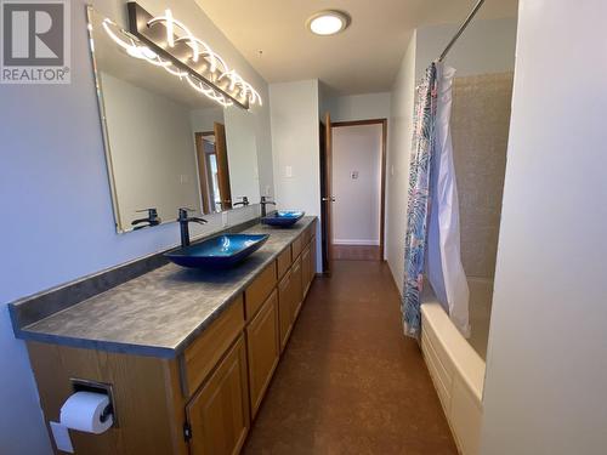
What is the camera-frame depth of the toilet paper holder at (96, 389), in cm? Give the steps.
Edges: (72, 379), (115, 425)
Physical size parallel to the image plane ≈ 19.4 cm
Apparent size = √((115 - 72)² + (425 - 379)²) = 63 px
Focal length ≈ 260 px
Distance from the camera = focal length × physical size / apparent size = 260 × 19.4 / 63 = 80.1 cm
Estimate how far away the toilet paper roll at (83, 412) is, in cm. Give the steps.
Edges: (59, 413), (112, 414)
Physical size parallel to the image plane ≈ 15.0 cm
Apparent size = √((112 - 59)² + (414 - 413)²) = 53 px
Distance from the camera = focal length × physical size / apparent size = 260 × 15.0 / 53 = 73.6 cm
